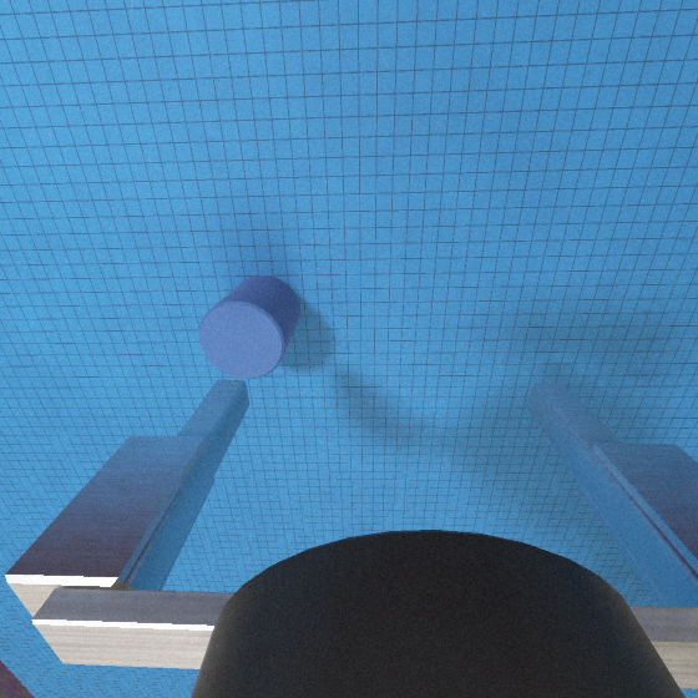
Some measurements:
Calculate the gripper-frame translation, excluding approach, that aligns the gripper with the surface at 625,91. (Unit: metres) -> 0.111 m right / 0.112 m up
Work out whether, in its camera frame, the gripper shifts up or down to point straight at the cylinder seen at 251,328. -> up
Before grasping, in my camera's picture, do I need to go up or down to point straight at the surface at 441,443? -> down
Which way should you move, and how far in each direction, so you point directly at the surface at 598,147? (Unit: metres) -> 0.106 m right / 0.089 m up
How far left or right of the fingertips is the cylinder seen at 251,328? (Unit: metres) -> 0.062 m left
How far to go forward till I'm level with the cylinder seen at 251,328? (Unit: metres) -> 0.035 m
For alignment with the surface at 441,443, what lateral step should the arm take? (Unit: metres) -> 0.051 m right
